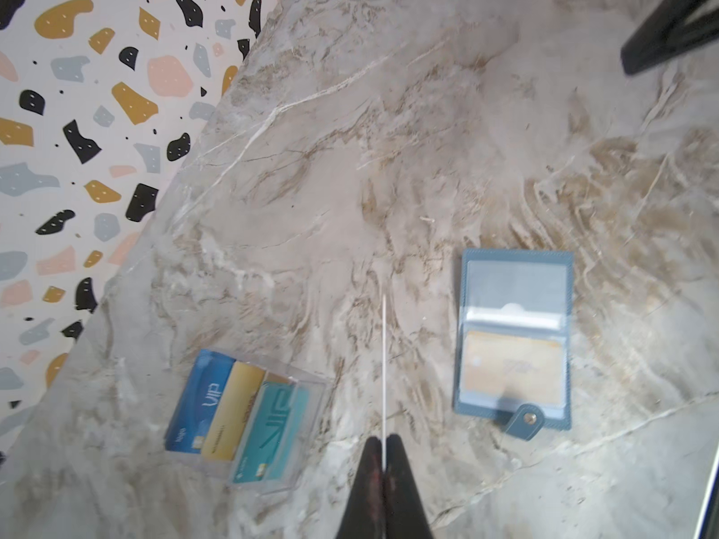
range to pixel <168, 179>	51 centimetres
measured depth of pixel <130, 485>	36 centimetres
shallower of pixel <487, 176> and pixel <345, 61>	pixel <487, 176>
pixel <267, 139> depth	46 centimetres
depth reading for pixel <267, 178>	44 centimetres
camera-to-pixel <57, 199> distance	41 centimetres
